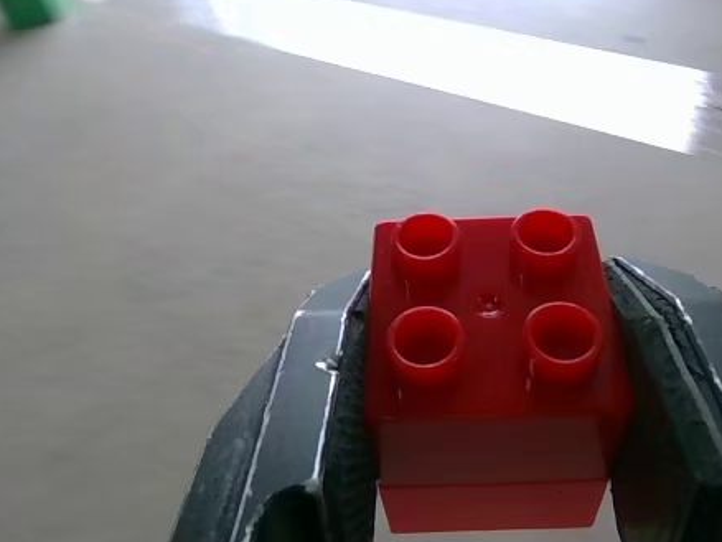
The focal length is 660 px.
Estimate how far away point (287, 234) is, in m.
0.223
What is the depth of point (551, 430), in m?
0.073
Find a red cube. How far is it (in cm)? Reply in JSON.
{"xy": [492, 364], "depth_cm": 7.5}
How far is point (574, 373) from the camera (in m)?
0.071
